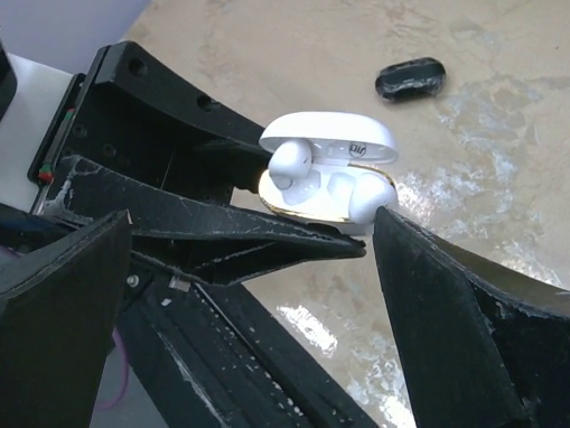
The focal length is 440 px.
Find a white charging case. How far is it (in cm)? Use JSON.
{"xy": [348, 142], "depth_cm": 15.8}
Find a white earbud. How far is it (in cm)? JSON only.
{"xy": [373, 193], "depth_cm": 15.8}
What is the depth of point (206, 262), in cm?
20.2
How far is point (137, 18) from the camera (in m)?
0.733
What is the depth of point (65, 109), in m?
0.175
